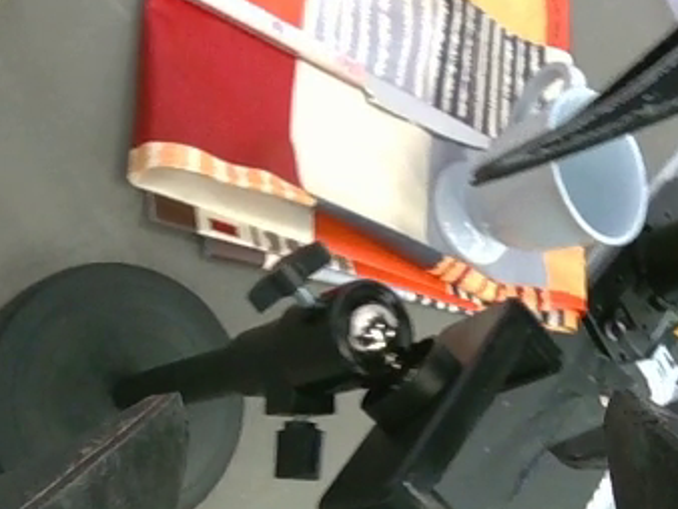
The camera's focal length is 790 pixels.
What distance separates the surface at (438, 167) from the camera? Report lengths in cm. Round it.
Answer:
Roughly 48 cm.
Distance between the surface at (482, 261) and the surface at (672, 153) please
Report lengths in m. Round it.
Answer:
Roughly 0.30 m.
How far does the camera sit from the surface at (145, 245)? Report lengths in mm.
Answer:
Roughly 353 mm.
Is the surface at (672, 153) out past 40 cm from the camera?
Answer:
Yes.
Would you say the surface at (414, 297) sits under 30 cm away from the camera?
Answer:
No.
